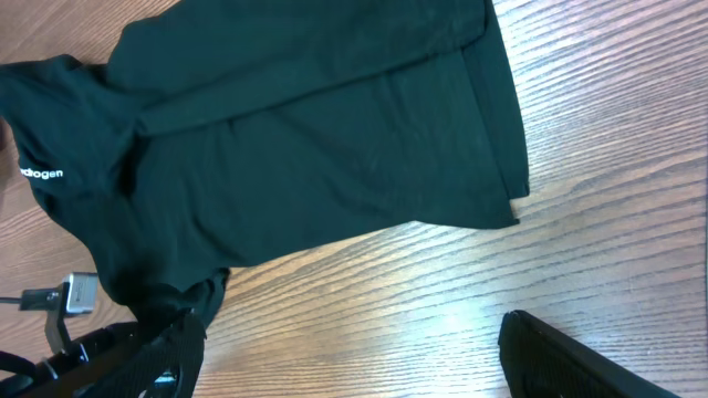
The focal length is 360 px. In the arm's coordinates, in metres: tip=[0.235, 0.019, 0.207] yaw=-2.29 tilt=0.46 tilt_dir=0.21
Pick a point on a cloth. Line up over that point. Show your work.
Cloth: at (283, 125)
Spot straight below the gripper: (449, 203)
Offset right in the image ≈ -0.159 m
Offset up in the image ≈ 0.063 m
Image right, in the arm's axes = (cos(yaw), sin(yaw)) = (cos(-2.29), sin(-2.29)) = (-0.659, -0.752)
Image up, in the arm's axes = (-sin(yaw), cos(yaw)) = (0.752, -0.659)
Move = offset right × image right + offset up × image up = -0.159 × (-0.659, -0.752) + 0.063 × (0.752, -0.659) = (0.152, 0.078) m
Goal = tip + move = (0.235, 0.019) + (0.152, 0.078) = (0.387, 0.097) m
Length of the move = √(0.152² + 0.078²) = 0.171 m
Already lined up (within 0.02 m)? 0.171 ≥ 0.02, so no
